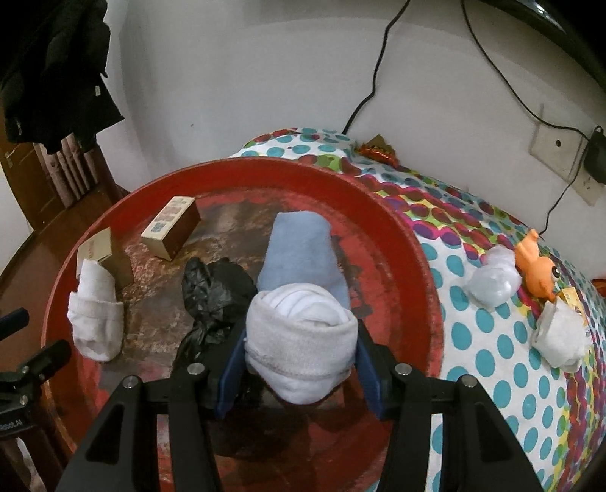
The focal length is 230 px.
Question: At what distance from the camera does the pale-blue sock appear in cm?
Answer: 15.1 centimeters

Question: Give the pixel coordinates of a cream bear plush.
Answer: There isn't a cream bear plush in this view.

